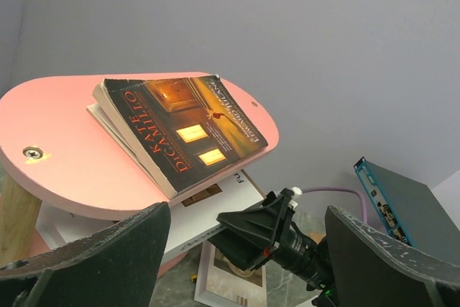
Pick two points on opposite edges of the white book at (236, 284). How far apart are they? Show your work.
True size ≈ 16.3 cm
Edges: (198, 270), (266, 295)
Apparent size = √((266 - 198)² + (295 - 270)²) = 72 px
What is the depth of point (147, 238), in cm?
12.1
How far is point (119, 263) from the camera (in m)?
0.097
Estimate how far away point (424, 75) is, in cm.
76.0
